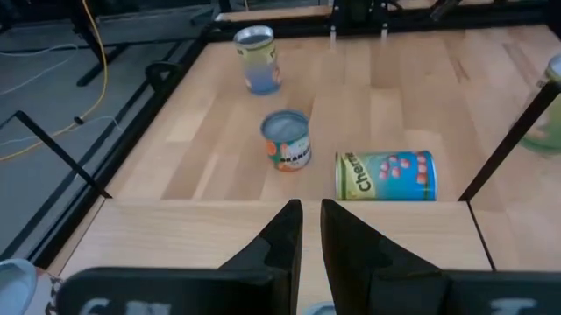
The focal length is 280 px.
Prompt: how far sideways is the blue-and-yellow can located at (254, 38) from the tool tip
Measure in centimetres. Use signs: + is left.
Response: 5.9

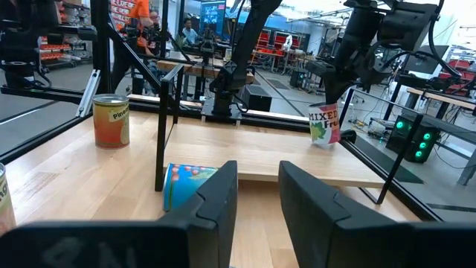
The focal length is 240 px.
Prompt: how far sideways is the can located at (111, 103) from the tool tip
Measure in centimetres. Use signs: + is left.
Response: 25.3

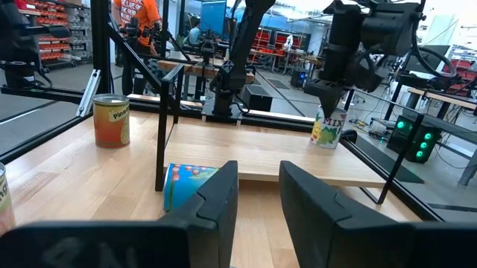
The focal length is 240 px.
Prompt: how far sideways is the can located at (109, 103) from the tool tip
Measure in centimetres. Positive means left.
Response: 25.6

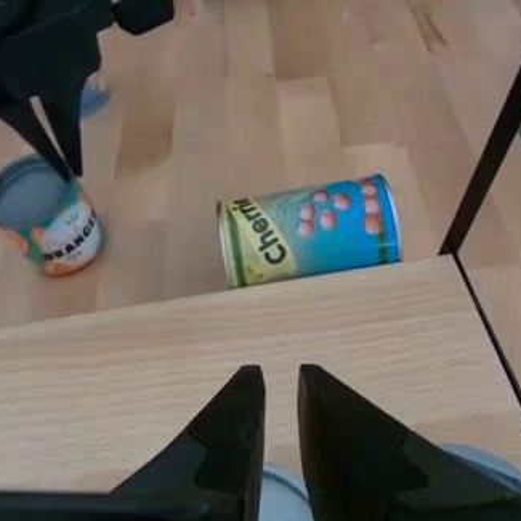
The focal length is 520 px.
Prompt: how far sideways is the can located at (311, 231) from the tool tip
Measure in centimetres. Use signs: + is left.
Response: -3.5

